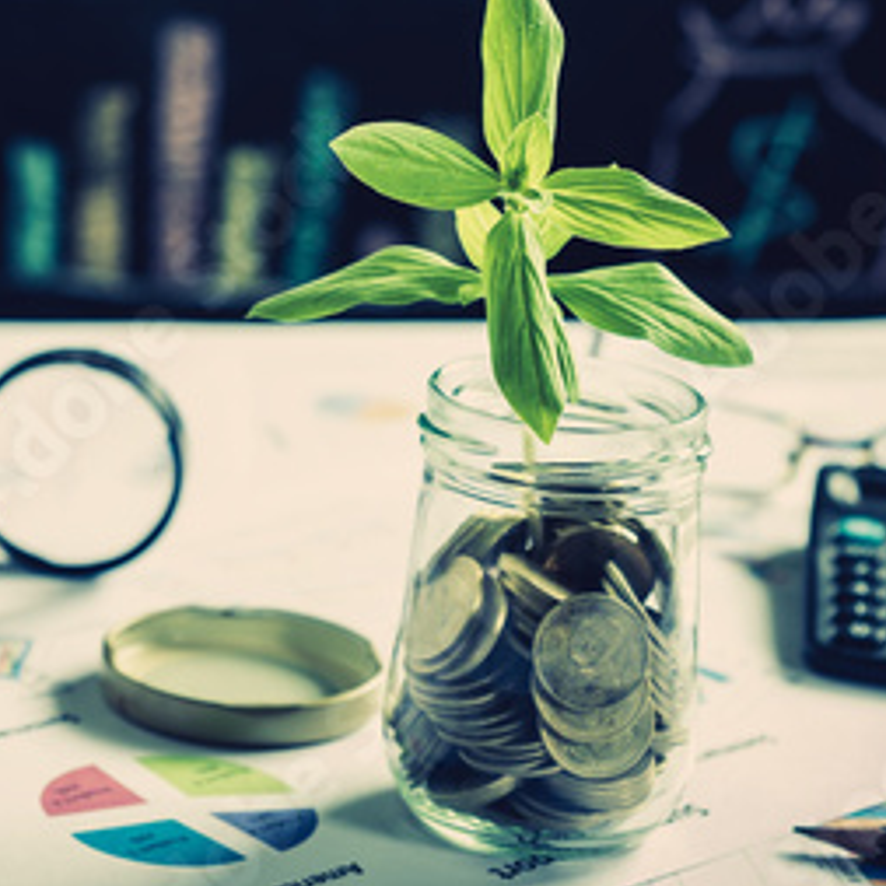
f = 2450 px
- width across the glass jar at (551, 614): 6.0 cm.
- greater longest dimension the glass jar at (551, 614) vs the metal jar lid at (243, 677): The glass jar.
